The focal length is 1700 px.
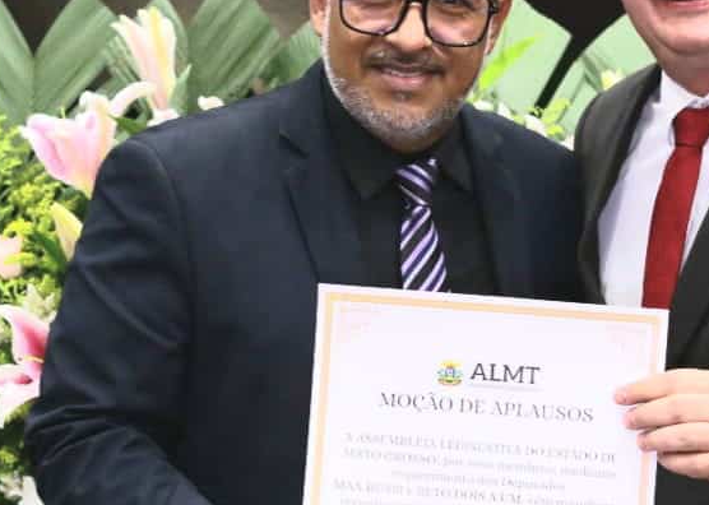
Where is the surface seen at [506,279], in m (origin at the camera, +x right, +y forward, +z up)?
(0.16, 1.77, -0.03)

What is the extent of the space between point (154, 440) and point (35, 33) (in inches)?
93.9

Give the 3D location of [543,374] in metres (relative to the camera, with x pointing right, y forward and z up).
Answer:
(0.17, 1.49, -0.11)

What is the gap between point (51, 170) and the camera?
7.19ft

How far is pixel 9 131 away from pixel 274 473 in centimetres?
87

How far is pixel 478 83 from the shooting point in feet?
8.22

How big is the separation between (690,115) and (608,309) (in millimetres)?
437

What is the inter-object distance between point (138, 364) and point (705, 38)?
0.69 m

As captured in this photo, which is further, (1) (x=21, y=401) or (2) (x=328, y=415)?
(1) (x=21, y=401)

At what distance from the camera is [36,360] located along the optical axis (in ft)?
6.76

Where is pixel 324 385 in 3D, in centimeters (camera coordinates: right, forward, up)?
(-3, 152, -12)

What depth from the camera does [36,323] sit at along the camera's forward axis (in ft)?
6.80

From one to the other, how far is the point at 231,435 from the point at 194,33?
38.8 inches

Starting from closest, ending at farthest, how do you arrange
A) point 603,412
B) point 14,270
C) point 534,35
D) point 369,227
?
point 603,412 < point 369,227 < point 14,270 < point 534,35

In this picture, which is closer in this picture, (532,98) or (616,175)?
(616,175)

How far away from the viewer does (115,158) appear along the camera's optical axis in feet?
5.89

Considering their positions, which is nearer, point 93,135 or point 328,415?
point 328,415

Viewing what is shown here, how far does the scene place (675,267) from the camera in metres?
1.73

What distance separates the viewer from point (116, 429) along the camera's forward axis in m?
1.68

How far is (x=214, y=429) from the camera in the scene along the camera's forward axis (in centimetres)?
171

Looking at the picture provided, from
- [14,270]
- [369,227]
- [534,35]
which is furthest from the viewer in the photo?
[534,35]

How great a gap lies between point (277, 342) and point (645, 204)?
1.48ft

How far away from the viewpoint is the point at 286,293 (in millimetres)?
1704
